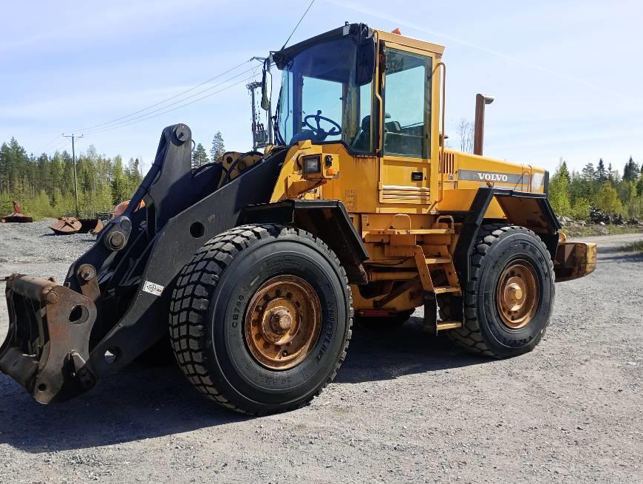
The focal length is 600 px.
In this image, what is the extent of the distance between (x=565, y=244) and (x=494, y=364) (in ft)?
7.89

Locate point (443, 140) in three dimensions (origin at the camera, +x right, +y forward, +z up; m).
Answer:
(1.27, 6.35, 1.06)

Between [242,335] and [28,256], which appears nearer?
[242,335]

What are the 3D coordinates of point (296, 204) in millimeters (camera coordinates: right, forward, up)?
(-202, 4753, 297)

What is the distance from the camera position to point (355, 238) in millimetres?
5150

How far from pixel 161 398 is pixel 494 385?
2.91 metres

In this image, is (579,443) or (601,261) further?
(601,261)

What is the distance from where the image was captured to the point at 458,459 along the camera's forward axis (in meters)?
3.74

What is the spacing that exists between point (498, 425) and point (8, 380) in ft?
13.9

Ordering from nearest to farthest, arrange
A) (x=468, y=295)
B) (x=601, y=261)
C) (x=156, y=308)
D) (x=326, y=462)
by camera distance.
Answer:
(x=326, y=462)
(x=156, y=308)
(x=468, y=295)
(x=601, y=261)

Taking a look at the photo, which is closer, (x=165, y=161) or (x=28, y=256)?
(x=165, y=161)

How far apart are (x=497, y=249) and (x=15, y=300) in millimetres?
4567

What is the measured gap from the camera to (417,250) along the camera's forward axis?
603cm

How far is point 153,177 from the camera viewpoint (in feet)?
16.6

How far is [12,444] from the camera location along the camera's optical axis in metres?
3.89

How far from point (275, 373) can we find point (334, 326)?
2.05ft

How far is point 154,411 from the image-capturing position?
14.9ft

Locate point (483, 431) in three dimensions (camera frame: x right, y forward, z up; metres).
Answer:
(1.14, 4.23, -1.33)

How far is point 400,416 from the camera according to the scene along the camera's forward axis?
14.9 feet

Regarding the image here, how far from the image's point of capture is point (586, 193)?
58740 millimetres

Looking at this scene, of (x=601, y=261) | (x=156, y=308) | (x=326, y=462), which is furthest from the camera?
(x=601, y=261)

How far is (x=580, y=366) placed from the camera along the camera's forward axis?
6013mm

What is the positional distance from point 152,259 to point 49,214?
67375 mm
